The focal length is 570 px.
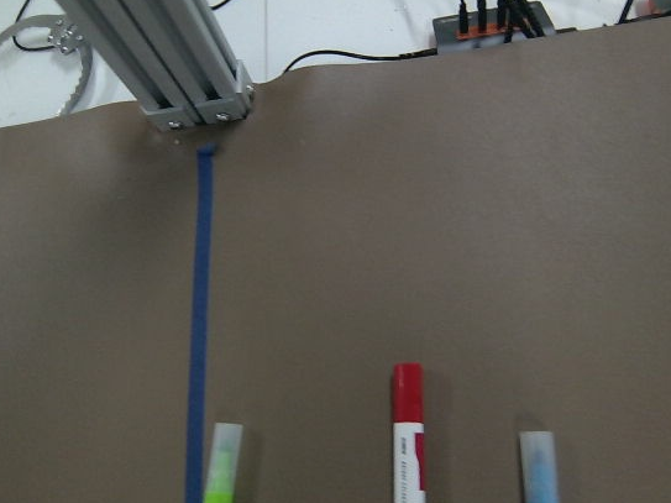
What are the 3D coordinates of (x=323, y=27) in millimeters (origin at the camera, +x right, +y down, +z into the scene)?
(-12, -210, 538)

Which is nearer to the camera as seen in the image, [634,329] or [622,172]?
[634,329]

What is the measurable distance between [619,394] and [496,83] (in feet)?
0.660

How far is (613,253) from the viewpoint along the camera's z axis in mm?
317

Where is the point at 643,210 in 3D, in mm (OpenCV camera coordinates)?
(175, -23, 322)

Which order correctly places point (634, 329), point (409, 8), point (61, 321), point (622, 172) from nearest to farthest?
point (634, 329), point (622, 172), point (61, 321), point (409, 8)

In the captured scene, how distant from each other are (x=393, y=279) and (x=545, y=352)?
93 millimetres

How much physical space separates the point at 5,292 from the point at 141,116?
0.149 m

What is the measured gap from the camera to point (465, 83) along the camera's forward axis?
1.210 ft

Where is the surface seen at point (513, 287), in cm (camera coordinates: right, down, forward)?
(10.1, 2.0, 32.1)

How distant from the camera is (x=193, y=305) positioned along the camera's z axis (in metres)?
0.354

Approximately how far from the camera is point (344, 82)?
38.5 cm

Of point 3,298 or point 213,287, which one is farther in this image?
point 3,298

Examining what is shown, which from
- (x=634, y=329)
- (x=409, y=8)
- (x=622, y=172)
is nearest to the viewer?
(x=634, y=329)

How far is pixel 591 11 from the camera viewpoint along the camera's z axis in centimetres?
48.2

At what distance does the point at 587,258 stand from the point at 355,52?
11.77 inches

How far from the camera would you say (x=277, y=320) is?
34.0cm

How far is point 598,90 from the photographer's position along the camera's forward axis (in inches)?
13.79

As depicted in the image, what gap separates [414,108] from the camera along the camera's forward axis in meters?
0.370

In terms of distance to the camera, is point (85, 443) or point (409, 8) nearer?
point (85, 443)

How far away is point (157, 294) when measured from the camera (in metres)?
0.361

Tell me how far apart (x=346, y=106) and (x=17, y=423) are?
0.940ft

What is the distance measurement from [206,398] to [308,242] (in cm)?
11.0
